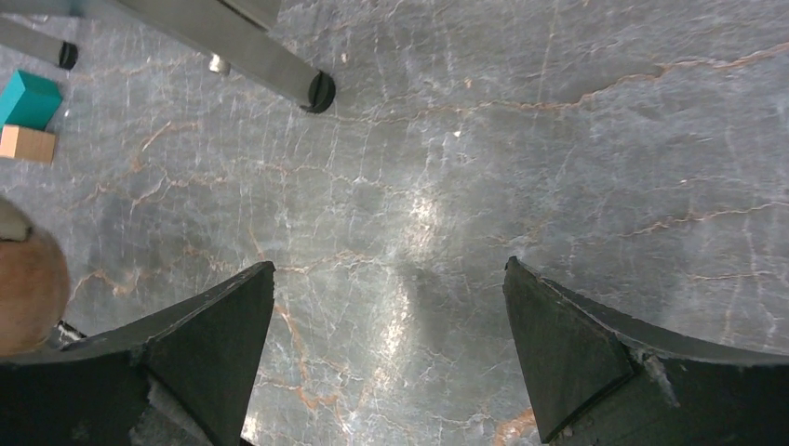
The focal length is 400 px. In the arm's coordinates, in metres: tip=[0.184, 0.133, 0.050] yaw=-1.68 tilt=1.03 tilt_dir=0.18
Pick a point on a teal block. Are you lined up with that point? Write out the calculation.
Teal block: pixel (31, 98)
Where the gripper would land, going straight down: (429, 266)
Offset right in the image ≈ -0.329 m
Offset up in the image ≈ 0.129 m
Image right, in the arm's axes = (cos(yaw), sin(yaw)) = (cos(-1.68), sin(-1.68)) = (-0.109, -0.994)
Image up, in the arm's axes = (-sin(yaw), cos(yaw)) = (0.994, -0.109)
Move = offset right × image right + offset up × image up = -0.329 × (-0.109, -0.994) + 0.129 × (0.994, -0.109) = (0.164, 0.313) m
Goal = tip + move = (0.184, 0.133) + (0.164, 0.313) = (0.348, 0.446) m
Length of the move = √(0.164² + 0.313²) = 0.353 m
Lined up (within 0.02 m)? 0.353 ≥ 0.02, so no
